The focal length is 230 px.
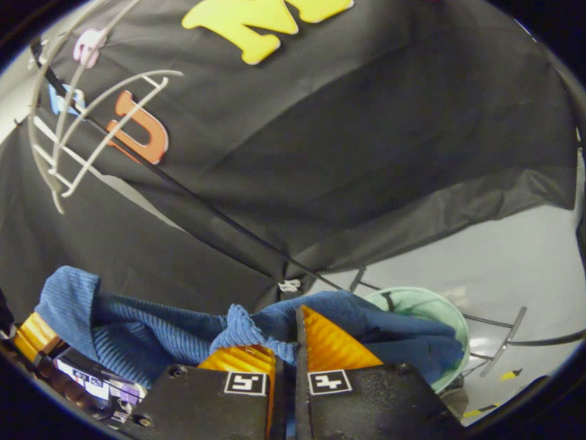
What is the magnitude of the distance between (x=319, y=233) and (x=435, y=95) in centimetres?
77.9

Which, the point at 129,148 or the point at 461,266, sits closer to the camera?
the point at 129,148

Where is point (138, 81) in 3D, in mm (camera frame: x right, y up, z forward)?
(-473, 489, 443)

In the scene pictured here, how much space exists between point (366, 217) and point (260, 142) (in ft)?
1.846

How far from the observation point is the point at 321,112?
0.561 meters

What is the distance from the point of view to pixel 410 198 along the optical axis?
85.3cm

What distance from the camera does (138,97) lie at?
49.5 centimetres

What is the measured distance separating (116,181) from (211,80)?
65.4 centimetres

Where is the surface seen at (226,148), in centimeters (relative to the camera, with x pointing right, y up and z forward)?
(-21.4, 26.0, 67.1)

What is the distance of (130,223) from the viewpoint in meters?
0.678

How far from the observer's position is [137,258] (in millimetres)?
674

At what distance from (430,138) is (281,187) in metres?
0.565

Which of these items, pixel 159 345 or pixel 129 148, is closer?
pixel 159 345

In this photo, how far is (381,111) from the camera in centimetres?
54.5

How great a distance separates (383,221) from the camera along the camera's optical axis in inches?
39.50

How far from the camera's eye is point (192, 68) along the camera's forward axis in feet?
1.437
